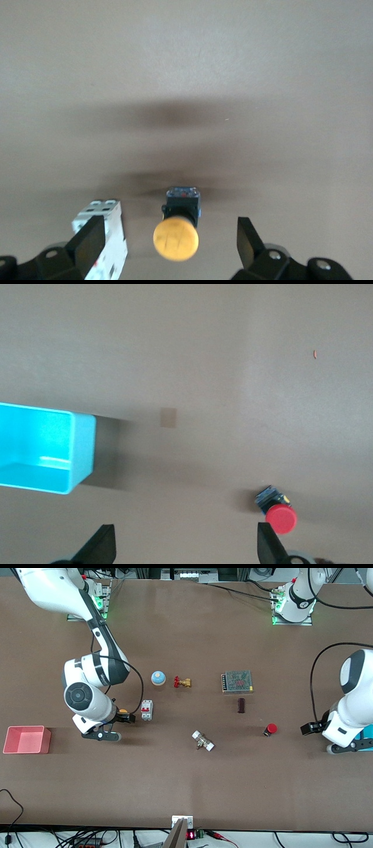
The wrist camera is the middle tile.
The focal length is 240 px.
Input: how far is the red button near (280, 517) away from the gripper tips
[a] 8.2 cm [b] 36.4 cm [c] 76.6 cm [d] 17.3 cm
Output: [d]
Input: To aim at the blue tray near (44, 449), where should the TCP go, across and up or down?
[a] right 23.8 cm, up 2.4 cm [b] left 23.8 cm, down 2.4 cm [c] right 23.8 cm, down 2.4 cm [d] left 23.8 cm, up 2.4 cm
Output: [d]
Input: how far is the blue tray near (44, 449) in front of gripper along the direction its pointing
[a] 21.7 cm [b] 38.6 cm [c] 68.7 cm [d] 12.2 cm
Output: [a]
